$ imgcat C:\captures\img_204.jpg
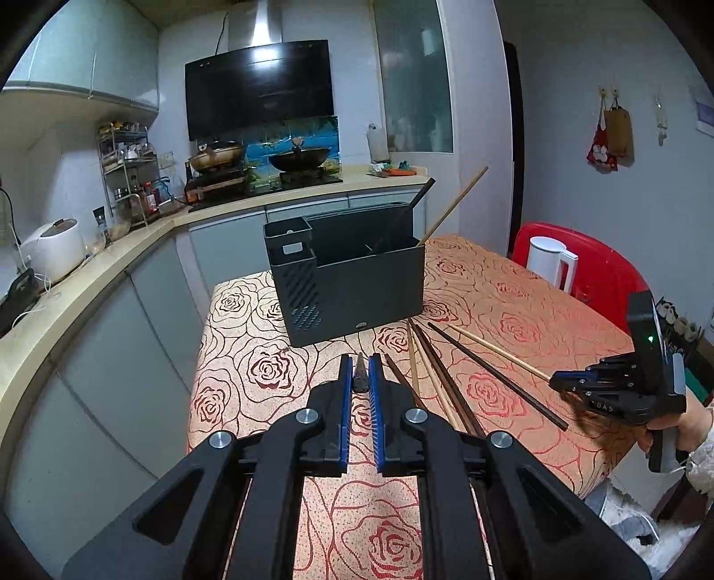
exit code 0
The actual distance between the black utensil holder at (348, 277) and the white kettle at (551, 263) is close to 714 millimetres.
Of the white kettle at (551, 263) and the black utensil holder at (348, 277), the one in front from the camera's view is the black utensil holder.
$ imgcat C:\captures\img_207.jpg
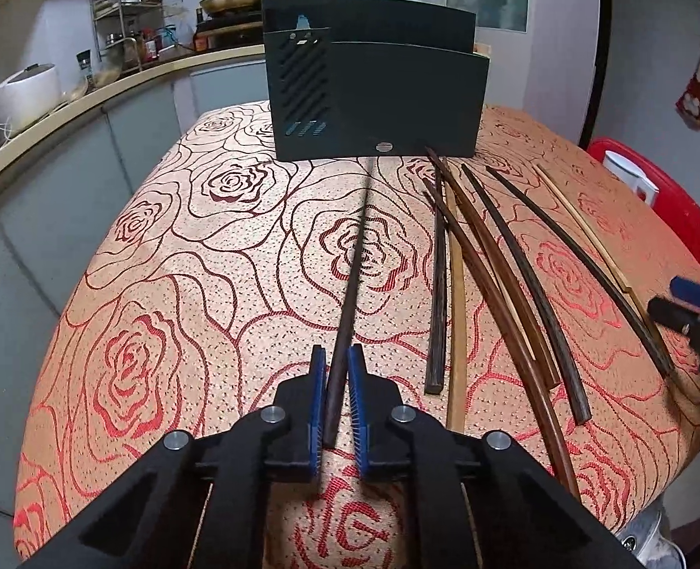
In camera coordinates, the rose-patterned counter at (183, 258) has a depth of 177 millimetres.
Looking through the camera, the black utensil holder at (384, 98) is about 240 millimetres away.
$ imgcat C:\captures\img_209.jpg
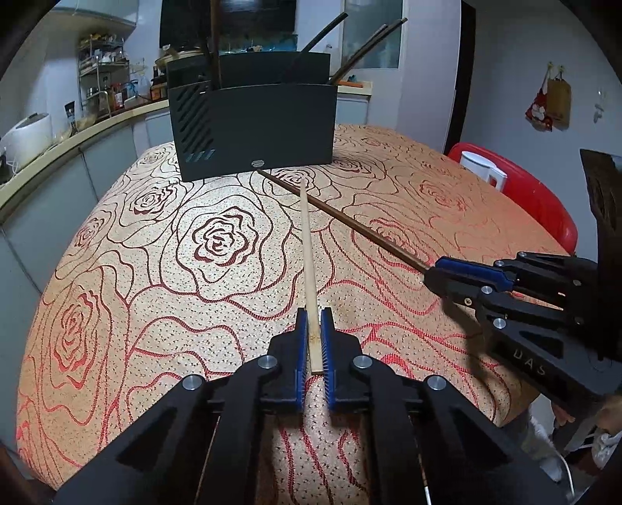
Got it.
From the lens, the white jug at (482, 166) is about 568 millimetres away.
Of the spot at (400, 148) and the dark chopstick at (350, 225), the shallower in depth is the dark chopstick at (350, 225).
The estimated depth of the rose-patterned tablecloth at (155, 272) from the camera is 152 millimetres.
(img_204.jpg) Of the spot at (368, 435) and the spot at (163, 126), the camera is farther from the spot at (163, 126).
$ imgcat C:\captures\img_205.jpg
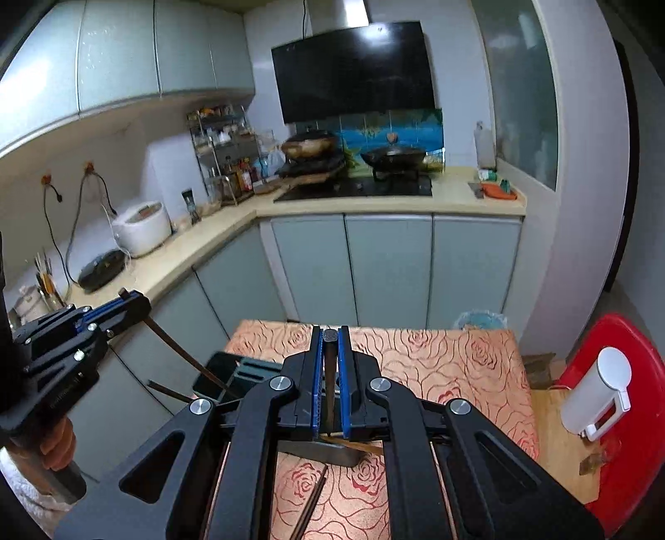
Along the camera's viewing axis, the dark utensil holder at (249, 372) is 294 millimetres out.
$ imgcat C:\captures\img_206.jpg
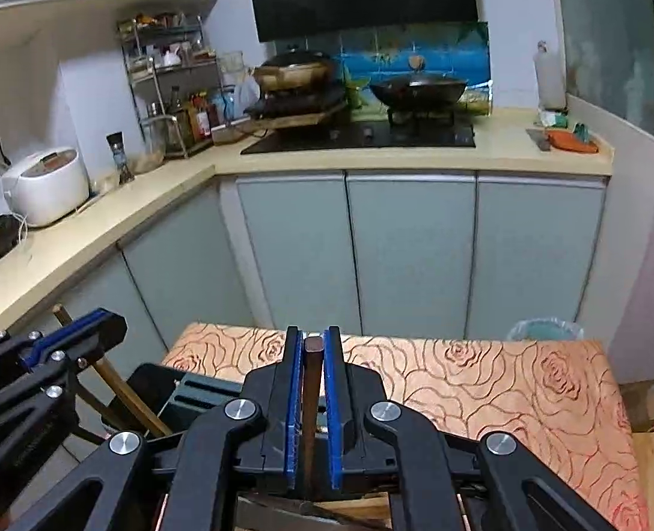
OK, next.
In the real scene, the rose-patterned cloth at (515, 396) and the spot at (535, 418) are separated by 42 millimetres, point to point.
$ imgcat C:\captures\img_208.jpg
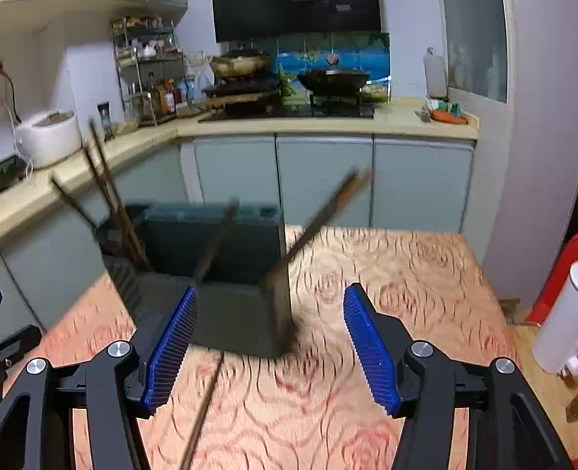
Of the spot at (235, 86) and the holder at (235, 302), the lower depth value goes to the holder at (235, 302).
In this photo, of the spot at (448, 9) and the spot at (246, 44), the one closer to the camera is the spot at (448, 9).
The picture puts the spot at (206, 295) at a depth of 285 millimetres.
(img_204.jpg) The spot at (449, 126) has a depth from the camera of 910 millimetres.
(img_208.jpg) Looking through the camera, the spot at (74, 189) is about 702 millimetres away.
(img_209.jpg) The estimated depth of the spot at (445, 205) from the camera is 251 millimetres.
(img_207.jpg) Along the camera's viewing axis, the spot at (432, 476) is 58 millimetres out.
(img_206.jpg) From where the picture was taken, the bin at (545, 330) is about 1002 millimetres away.
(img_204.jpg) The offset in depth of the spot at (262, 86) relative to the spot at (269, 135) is -252 millimetres.
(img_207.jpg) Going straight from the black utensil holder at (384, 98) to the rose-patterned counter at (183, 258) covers 213 millimetres.
